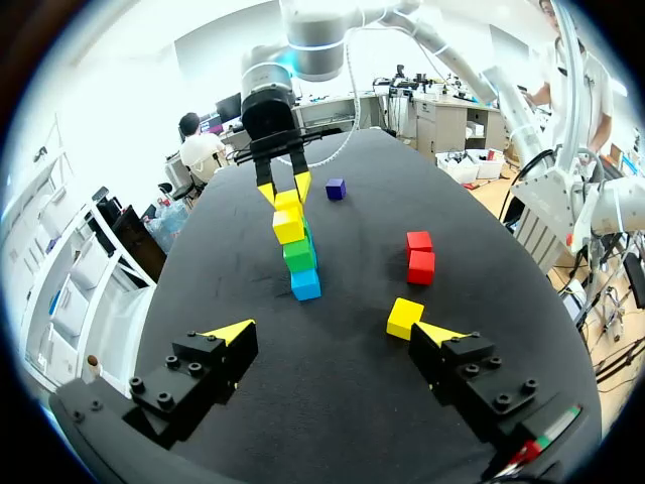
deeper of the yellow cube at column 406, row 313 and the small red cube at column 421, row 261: the small red cube
